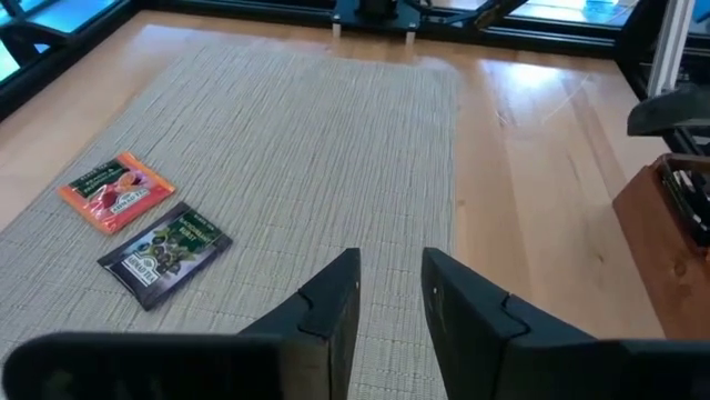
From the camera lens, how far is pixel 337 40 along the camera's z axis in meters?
0.51

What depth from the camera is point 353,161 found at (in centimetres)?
36.4

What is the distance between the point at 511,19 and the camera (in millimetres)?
527

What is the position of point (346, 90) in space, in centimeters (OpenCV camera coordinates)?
(-1.4, -13.8, 43.8)

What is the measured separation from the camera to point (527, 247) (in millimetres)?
308

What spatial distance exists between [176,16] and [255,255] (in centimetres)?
45.0

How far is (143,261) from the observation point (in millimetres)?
282

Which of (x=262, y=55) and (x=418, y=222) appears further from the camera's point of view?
(x=262, y=55)

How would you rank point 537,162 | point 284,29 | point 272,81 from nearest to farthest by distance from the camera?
point 537,162, point 272,81, point 284,29

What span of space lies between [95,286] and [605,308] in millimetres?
399

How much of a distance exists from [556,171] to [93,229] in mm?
436

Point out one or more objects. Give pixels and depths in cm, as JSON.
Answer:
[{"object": "black sachet", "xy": [166, 255], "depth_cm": 28.7}, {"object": "orange sachet", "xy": [117, 191], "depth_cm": 32.2}]

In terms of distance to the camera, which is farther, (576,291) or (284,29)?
(284,29)

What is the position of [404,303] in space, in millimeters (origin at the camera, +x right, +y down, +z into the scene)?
(36, 78, 279)

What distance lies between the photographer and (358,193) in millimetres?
340

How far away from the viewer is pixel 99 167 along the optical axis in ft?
1.12

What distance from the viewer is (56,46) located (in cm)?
43.8

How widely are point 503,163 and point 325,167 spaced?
0.18m
